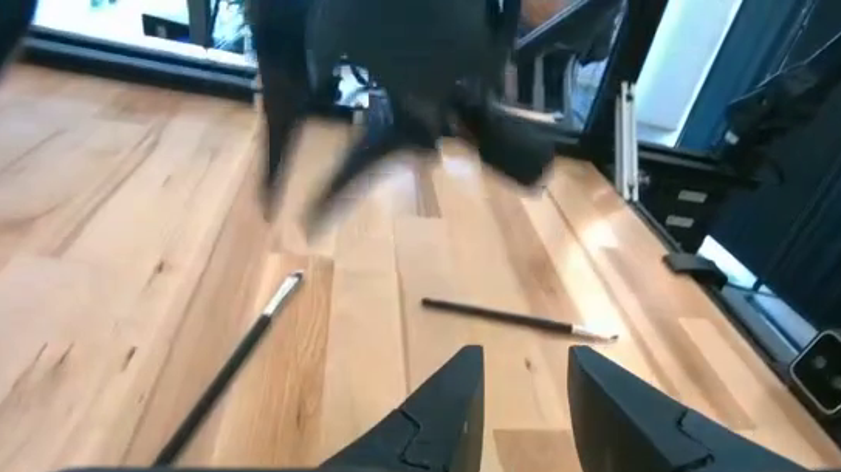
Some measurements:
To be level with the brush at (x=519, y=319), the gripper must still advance twenty-two centimetres.
